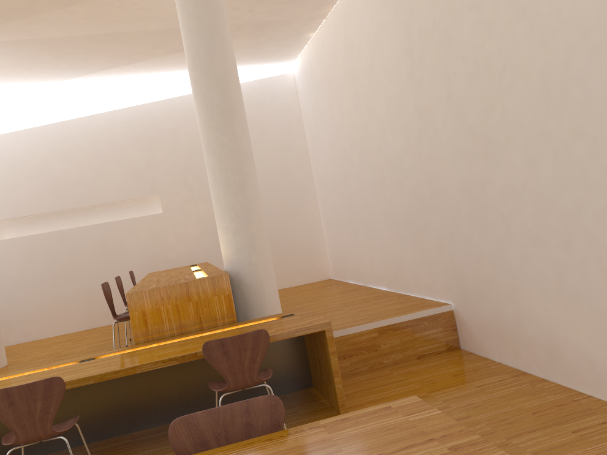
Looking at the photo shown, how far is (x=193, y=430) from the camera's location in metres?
1.79

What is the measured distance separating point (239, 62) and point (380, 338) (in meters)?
4.69

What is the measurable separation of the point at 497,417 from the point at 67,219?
634 cm

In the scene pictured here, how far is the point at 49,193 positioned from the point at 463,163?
562cm

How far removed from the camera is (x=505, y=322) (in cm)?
381

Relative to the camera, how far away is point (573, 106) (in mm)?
2829

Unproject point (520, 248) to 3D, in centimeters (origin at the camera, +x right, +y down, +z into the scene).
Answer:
(139, 13, 349)

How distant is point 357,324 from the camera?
4.37 m

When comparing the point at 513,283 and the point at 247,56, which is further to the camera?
the point at 247,56

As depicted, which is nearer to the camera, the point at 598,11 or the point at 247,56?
the point at 598,11

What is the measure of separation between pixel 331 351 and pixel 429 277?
1.71m

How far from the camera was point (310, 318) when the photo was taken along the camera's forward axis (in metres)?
3.71

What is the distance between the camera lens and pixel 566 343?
322 cm

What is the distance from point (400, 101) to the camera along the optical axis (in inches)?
188

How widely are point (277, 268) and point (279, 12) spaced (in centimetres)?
356

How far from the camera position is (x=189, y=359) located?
3280 mm

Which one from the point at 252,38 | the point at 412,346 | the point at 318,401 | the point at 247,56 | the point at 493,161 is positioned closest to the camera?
the point at 493,161

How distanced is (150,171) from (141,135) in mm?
517

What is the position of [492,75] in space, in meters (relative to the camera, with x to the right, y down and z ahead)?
(1.20, -0.96, 3.45)

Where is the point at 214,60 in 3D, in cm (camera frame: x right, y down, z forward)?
(-75, -141, 458)

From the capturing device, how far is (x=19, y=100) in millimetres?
7325

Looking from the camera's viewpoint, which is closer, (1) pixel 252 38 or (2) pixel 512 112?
(2) pixel 512 112

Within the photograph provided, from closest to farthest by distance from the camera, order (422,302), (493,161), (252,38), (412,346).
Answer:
(493,161) → (412,346) → (422,302) → (252,38)
